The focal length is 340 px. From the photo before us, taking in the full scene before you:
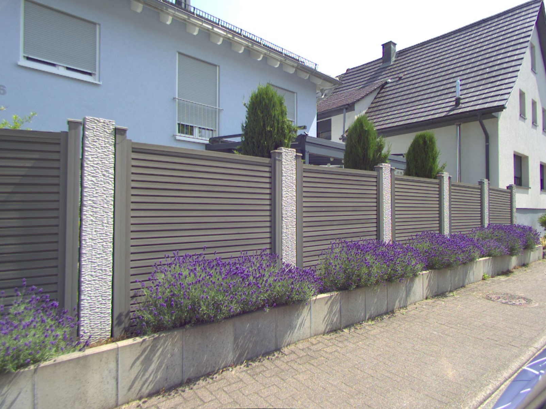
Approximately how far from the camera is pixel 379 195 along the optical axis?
5.78 m

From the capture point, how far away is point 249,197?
4047mm

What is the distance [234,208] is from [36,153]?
6.43ft

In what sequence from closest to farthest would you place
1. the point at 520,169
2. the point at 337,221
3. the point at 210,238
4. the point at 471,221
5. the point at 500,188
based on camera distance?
1. the point at 210,238
2. the point at 337,221
3. the point at 471,221
4. the point at 500,188
5. the point at 520,169

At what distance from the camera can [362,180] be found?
17.9 ft

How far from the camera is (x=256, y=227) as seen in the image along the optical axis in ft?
13.4

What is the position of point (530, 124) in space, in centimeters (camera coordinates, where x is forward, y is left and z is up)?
(1369, -1017, 306)

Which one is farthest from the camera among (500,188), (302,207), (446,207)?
(500,188)

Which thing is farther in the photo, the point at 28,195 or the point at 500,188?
the point at 500,188

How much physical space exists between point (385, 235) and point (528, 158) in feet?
38.4

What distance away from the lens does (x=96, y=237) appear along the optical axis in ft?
9.56

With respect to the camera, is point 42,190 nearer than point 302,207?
Yes

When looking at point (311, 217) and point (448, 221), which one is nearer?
point (311, 217)

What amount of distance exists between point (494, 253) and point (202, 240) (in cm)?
659

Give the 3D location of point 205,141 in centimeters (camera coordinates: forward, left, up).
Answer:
(935, 188, 170)

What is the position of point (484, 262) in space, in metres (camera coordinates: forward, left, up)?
(6.88, -4.19, -1.11)

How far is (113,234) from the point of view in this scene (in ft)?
9.87

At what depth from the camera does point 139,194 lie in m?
3.20

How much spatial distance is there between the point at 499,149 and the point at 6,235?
43.1 feet

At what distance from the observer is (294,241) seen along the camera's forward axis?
4434 millimetres

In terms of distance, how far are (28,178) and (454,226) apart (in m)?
7.70

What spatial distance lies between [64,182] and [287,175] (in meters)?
2.52

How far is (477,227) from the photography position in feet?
26.5
